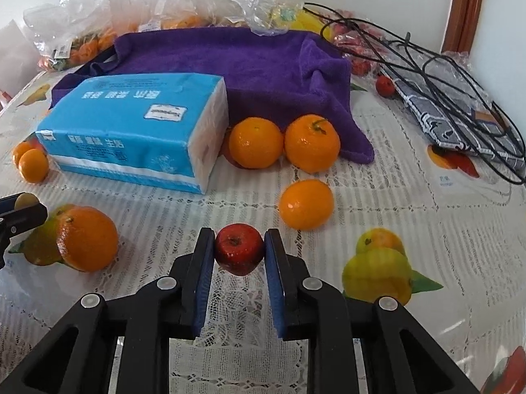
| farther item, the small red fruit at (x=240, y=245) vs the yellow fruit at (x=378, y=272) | yellow fruit |
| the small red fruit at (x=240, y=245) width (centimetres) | 2.2 |
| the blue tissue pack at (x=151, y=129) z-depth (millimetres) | 149 |
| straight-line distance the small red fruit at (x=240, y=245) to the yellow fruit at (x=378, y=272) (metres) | 0.101 |
